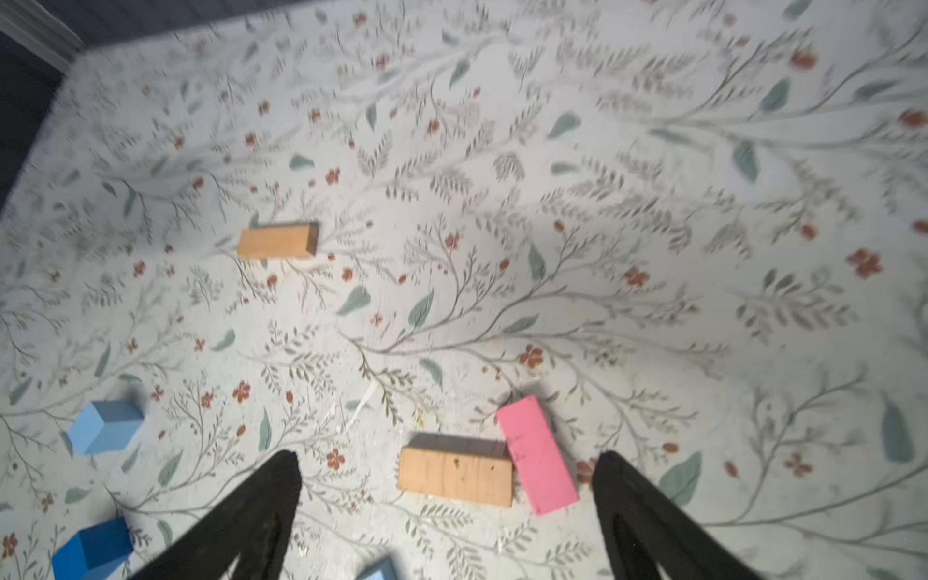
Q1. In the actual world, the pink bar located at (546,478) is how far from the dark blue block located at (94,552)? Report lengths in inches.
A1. 13.5 inches

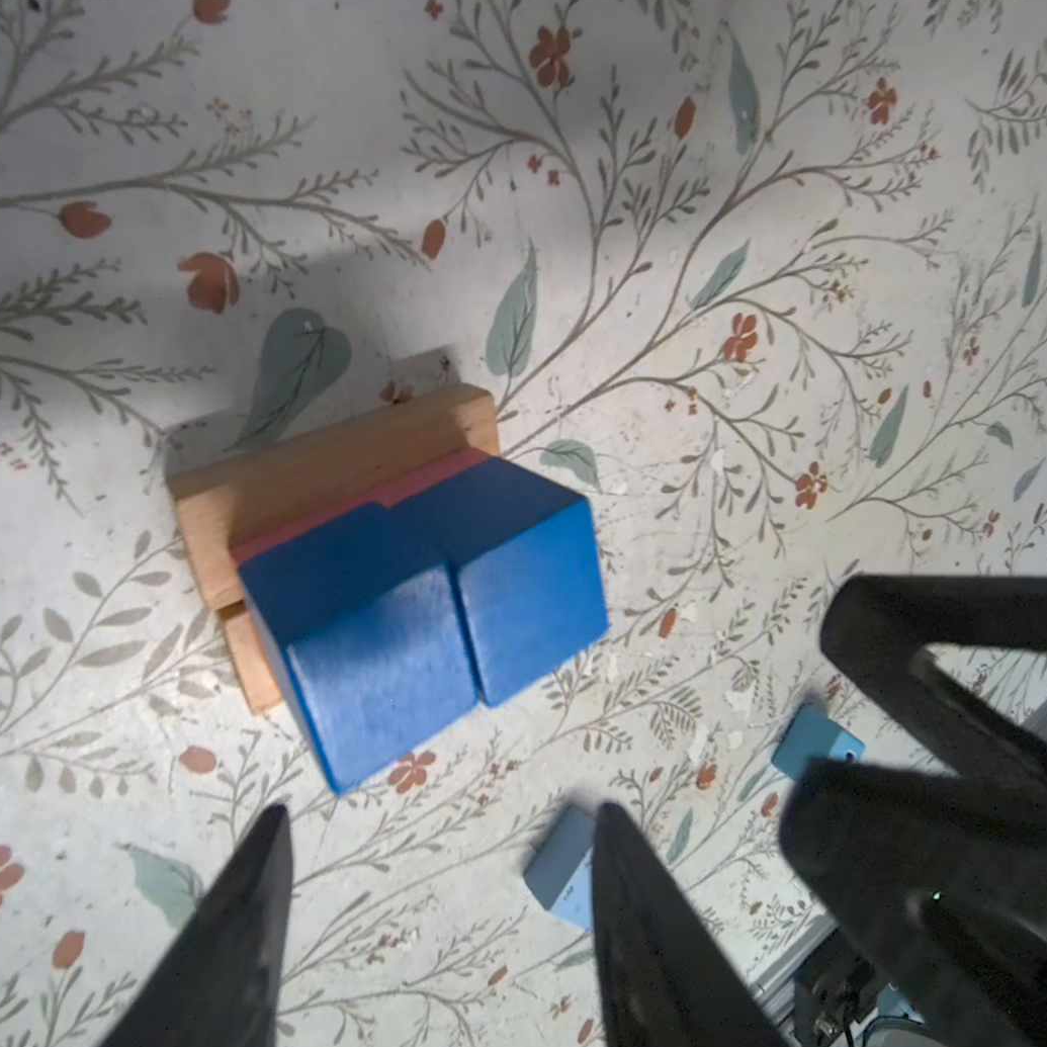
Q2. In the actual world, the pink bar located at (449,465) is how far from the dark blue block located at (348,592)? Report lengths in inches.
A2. 2.0 inches

